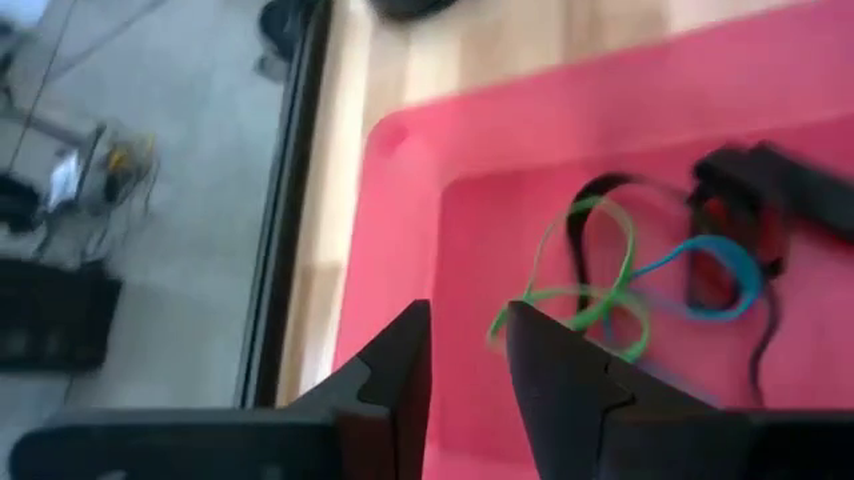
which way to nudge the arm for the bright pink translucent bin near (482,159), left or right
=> Right
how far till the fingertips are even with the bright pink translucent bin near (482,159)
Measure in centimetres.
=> 16.5 cm
